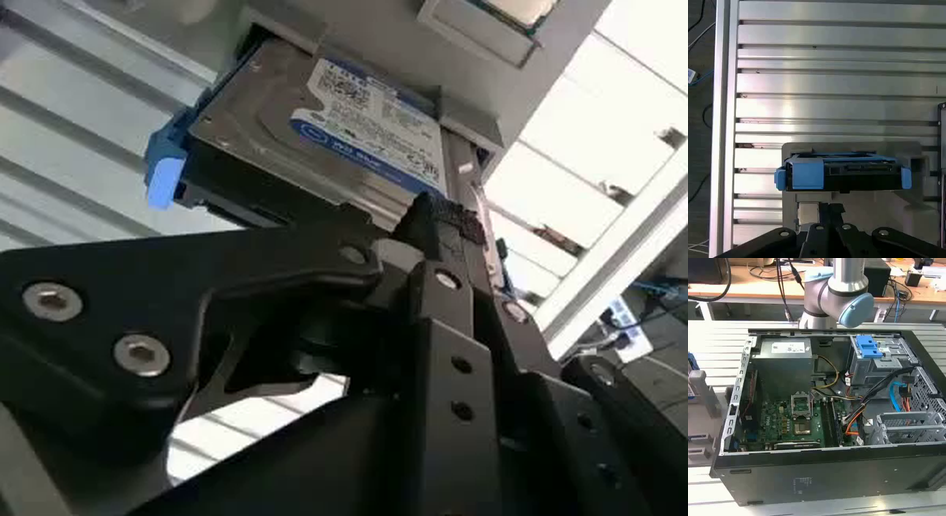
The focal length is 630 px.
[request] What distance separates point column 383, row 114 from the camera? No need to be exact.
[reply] Approximately 25 centimetres
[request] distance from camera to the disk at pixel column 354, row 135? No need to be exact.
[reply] Approximately 22 centimetres
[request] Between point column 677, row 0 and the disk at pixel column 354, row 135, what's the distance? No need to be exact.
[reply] Approximately 18 centimetres
